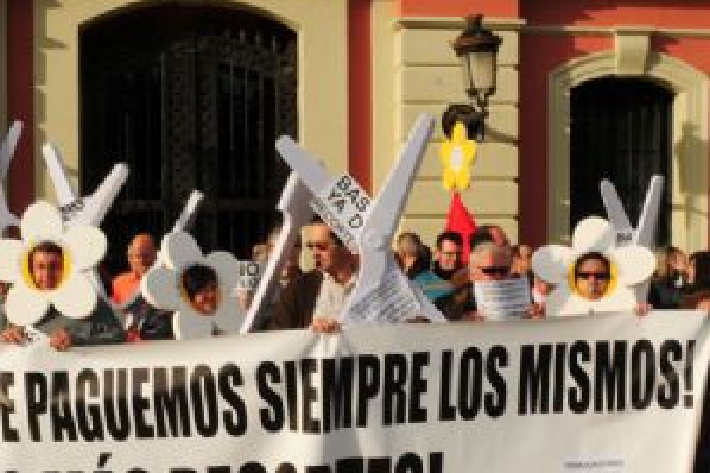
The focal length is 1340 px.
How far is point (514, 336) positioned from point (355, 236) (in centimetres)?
85

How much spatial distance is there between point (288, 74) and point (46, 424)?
8.40 m

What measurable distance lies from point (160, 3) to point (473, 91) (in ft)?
10.6

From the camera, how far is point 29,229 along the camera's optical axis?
233 inches

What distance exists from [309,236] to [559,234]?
7.92 meters

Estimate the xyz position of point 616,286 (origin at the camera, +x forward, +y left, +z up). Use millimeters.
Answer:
(6362, -1213, -237)

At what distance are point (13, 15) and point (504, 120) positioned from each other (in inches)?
197

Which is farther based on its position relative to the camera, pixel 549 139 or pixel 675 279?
pixel 549 139

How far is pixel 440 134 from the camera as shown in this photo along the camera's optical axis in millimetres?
13423

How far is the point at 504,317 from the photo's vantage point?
6.28 meters

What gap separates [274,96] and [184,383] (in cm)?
827

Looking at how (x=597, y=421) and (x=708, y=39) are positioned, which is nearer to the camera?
(x=597, y=421)

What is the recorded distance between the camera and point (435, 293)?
308 inches

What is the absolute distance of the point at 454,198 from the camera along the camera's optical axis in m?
12.8

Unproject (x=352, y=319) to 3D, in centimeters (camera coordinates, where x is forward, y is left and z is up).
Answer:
(618, 1, -38)

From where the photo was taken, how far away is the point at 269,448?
19.0ft

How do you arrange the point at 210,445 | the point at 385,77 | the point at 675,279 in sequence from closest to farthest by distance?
the point at 210,445
the point at 675,279
the point at 385,77

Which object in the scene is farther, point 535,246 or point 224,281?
point 535,246

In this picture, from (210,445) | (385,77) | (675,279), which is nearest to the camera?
(210,445)

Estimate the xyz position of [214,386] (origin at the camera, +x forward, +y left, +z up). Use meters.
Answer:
(5.83, 0.62, -0.66)

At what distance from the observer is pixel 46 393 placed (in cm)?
582

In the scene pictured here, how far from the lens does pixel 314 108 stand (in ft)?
44.5

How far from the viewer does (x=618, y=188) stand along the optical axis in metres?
14.8
